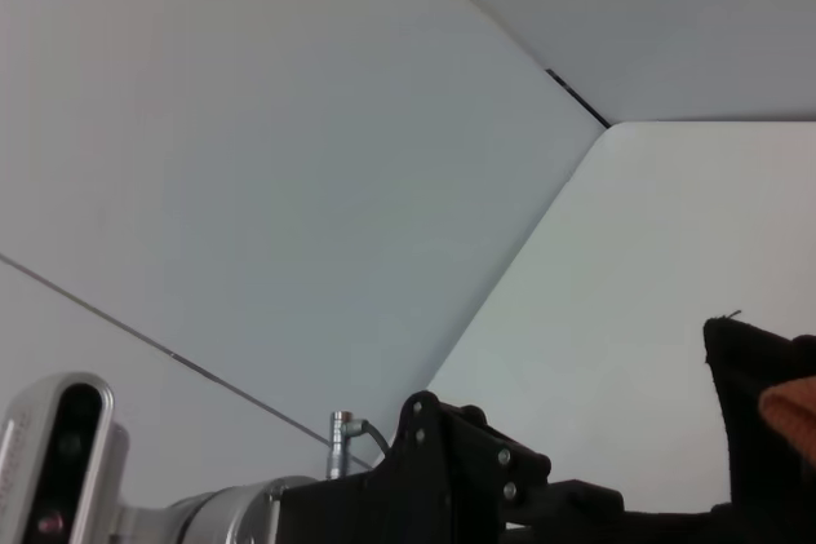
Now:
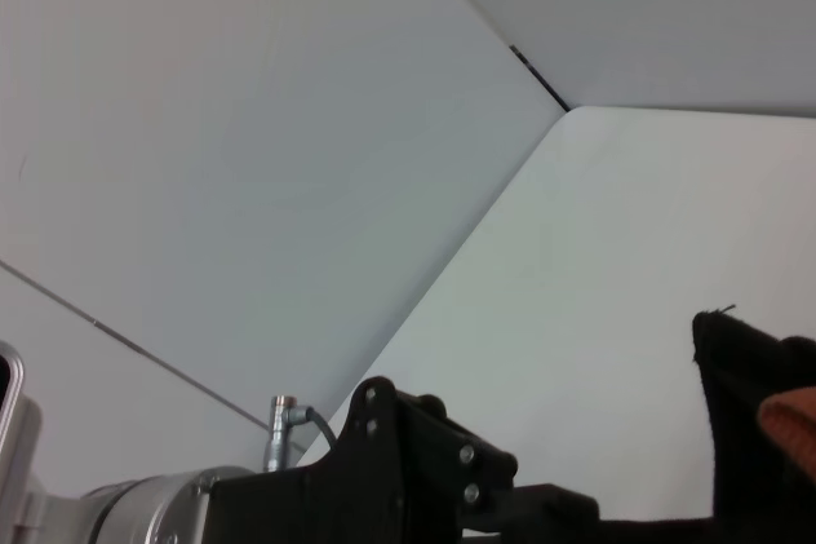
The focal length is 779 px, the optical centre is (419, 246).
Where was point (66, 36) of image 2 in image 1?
[134, 93]
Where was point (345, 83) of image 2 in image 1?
[390, 116]
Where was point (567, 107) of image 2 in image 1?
[607, 124]
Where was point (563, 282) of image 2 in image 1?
[609, 294]
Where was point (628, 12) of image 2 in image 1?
[656, 32]
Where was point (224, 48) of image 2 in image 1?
[276, 93]
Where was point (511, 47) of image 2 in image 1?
[548, 70]
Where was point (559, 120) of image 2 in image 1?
[600, 137]
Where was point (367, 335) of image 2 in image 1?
[424, 354]
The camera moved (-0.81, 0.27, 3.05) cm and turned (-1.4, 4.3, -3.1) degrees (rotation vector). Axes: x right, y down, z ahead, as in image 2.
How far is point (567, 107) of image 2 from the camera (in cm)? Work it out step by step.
In image 1: (607, 124)
Lens distortion: small
Corrected for the turn = (607, 124) rotated by (1.4, -4.3, 3.1) degrees = (553, 115)
Shift in x = 553 - 567 = -14 px
Pixels from centre = 553 - 419 = 134 px
Depth = (focal length * move right - pixels from centre * move ahead) / shift = (779 * (-0.81) - 134 * 3.05) / (-14) = (-630.99 - 408.7) / (-14) = -1039.69 / (-14) = 74.3 cm
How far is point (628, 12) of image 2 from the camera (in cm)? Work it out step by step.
In image 1: (656, 32)
Lens distortion: small
Corrected for the turn = (656, 32) rotated by (1.4, -4.3, 3.1) degrees = (606, 27)
Shift in x = 606 - 628 = -22 px
Pixels from centre = 606 - 419 = 187 px
Depth = (focal length * move right - pixels from centre * move ahead) / shift = (779 * (-0.81) - 187 * 3.05) / (-22) = (-630.99 - 570.35) / (-22) = -1201.34 / (-22) = 54.6 cm
